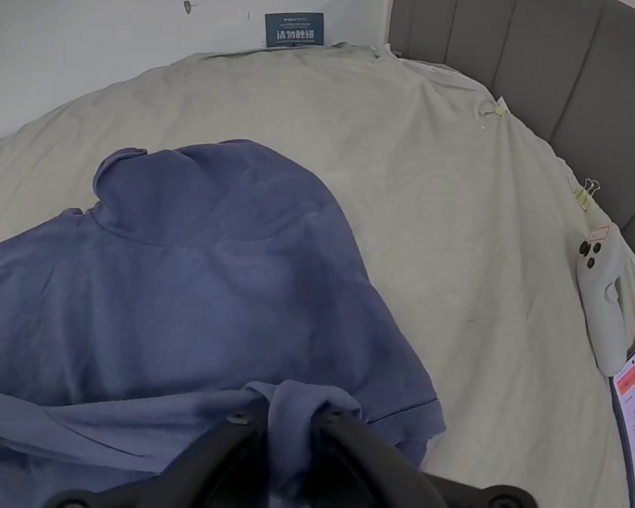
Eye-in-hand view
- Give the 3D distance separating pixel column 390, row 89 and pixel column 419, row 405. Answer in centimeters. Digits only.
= 41.5
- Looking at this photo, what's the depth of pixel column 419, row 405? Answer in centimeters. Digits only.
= 11.7
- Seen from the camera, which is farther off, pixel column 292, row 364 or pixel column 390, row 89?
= pixel column 390, row 89
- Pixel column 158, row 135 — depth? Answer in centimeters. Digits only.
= 28.9
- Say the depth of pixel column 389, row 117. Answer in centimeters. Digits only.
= 30.8
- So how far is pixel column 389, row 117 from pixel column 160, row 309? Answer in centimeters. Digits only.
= 31.1
